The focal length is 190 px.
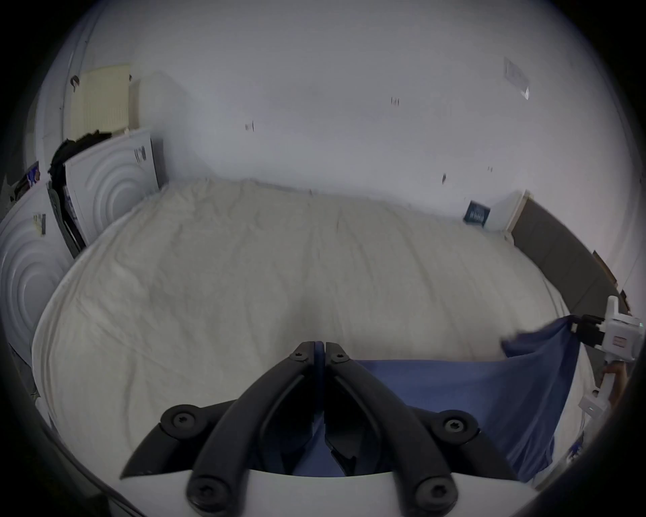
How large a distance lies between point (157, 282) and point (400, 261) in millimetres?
590

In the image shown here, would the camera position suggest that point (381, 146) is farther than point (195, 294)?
Yes

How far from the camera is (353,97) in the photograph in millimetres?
629

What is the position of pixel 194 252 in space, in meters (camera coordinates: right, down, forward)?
(-0.312, -0.017, 0.398)

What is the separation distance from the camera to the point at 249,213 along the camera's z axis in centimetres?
56.7

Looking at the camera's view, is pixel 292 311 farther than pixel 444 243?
No

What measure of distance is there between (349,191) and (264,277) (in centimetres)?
69.8

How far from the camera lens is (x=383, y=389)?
2.41 inches

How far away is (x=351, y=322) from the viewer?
12.69 inches

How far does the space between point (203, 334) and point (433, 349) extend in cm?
40.3

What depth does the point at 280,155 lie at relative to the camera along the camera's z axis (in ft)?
2.70

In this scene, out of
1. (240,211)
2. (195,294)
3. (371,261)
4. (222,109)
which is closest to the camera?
(195,294)

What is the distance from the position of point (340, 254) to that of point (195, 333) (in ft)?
1.16

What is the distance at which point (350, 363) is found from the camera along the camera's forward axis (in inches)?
3.25

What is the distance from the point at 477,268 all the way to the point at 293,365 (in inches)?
26.97

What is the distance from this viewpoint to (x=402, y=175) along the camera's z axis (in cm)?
82.6

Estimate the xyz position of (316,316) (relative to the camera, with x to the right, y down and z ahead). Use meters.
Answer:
(-0.012, 0.099, 0.324)

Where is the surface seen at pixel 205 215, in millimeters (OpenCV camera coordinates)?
(-377, -142, 531)

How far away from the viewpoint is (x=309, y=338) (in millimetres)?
290

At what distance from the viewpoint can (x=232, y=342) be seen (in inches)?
10.35

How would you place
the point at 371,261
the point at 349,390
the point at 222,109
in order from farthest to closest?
the point at 222,109 > the point at 371,261 > the point at 349,390

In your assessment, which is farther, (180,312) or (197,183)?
(197,183)

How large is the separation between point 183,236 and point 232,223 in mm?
147
